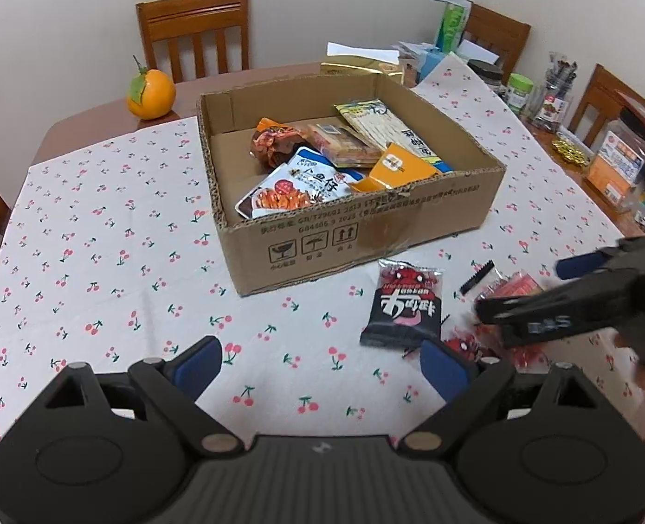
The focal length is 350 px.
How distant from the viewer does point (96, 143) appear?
41.3 centimetres

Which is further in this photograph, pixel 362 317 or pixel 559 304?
pixel 362 317

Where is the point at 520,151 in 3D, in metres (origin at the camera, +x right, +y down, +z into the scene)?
(0.310, -0.172, 0.457)

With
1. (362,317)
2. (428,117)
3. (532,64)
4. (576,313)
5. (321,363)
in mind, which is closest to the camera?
(576,313)

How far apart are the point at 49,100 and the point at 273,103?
44.34 inches

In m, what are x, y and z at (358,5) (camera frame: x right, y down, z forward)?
(0.148, -1.029, 1.104)

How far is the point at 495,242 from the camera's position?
1.060 feet

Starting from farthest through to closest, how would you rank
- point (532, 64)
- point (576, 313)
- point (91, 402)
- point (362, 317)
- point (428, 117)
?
point (532, 64) → point (428, 117) → point (362, 317) → point (576, 313) → point (91, 402)

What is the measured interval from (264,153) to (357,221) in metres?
0.132

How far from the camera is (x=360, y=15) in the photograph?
44.95 inches

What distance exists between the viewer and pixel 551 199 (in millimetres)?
384

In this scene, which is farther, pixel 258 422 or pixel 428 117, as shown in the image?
pixel 428 117

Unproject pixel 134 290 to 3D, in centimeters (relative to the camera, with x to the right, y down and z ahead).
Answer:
(-16.0, 2.5, 26.3)

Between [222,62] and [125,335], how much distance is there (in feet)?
3.692

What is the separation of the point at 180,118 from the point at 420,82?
1.420 feet

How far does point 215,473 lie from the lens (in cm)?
5.0

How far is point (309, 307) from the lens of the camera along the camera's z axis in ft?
0.873

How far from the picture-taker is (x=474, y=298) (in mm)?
277

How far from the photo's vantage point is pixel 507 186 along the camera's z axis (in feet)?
1.276

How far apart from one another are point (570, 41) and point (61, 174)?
1.508 meters

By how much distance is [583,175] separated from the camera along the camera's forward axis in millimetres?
439

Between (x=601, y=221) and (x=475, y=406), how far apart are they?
18.63 inches

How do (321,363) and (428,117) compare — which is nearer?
(321,363)
